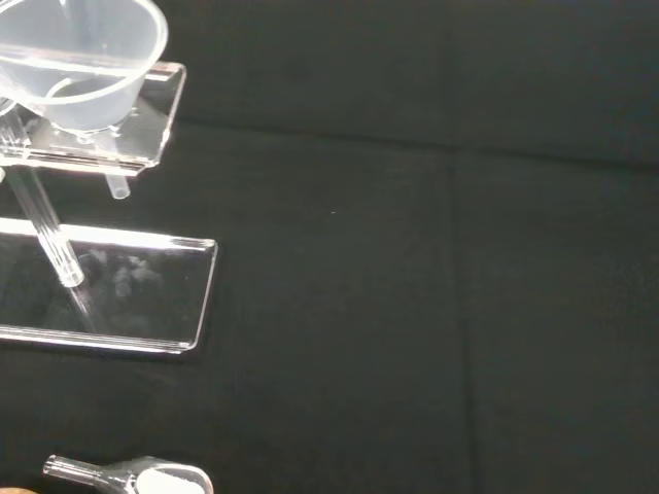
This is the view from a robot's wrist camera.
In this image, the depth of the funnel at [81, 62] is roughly 32 centimetres.
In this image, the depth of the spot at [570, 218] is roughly 55 centimetres.
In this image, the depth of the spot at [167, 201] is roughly 53 centimetres.
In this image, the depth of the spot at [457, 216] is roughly 54 centimetres.
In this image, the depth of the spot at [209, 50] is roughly 65 centimetres.
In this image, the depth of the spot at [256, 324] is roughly 47 centimetres.
